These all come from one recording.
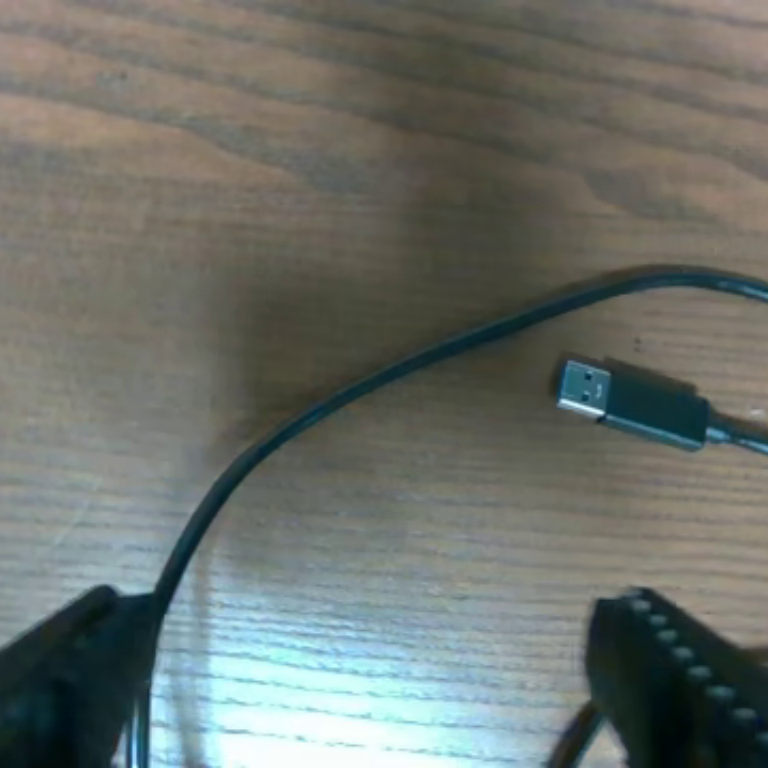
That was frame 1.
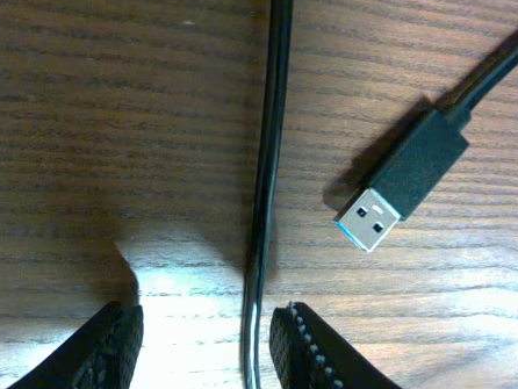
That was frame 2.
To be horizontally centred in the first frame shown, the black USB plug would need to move left.
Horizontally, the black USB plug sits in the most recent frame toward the right.
